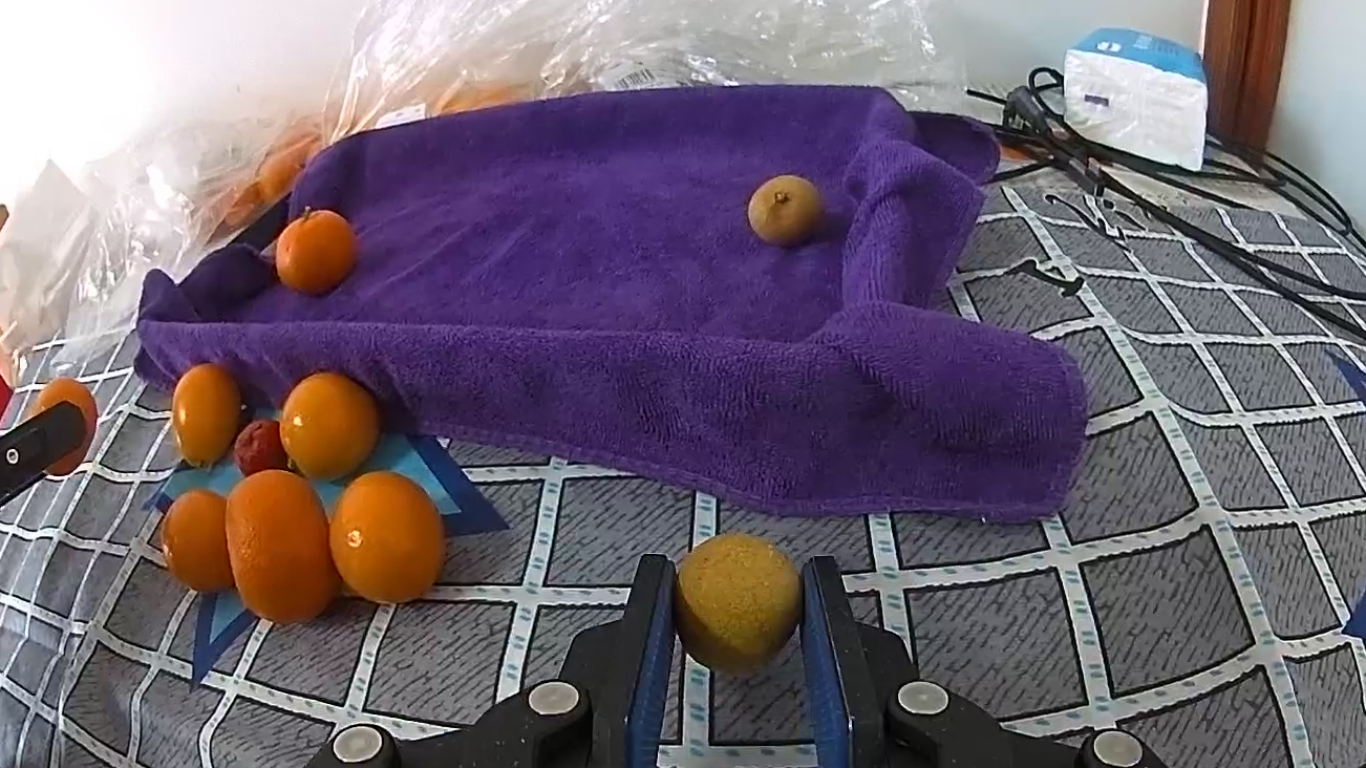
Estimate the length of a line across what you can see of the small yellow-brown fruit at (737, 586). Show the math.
Physical size: about 2.5 cm
Opposite edges: (737, 534), (737, 672)
Apparent size = 672 - 534 = 138 px
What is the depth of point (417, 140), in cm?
33.4
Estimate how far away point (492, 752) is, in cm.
6.4
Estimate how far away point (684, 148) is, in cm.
30.6
